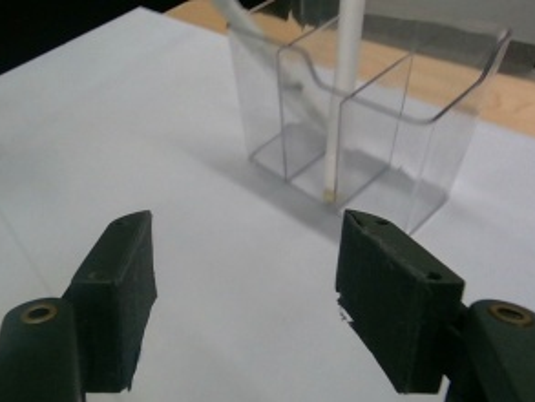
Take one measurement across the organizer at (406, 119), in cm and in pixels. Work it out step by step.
Actual size ≈ 13.0 cm
Edge pixels: (240, 100), (471, 131)
Size in the image = √((471 - 240)² + (131 - 100)²) = 233 px
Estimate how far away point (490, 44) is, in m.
0.182
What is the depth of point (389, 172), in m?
0.193
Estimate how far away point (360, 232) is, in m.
0.091
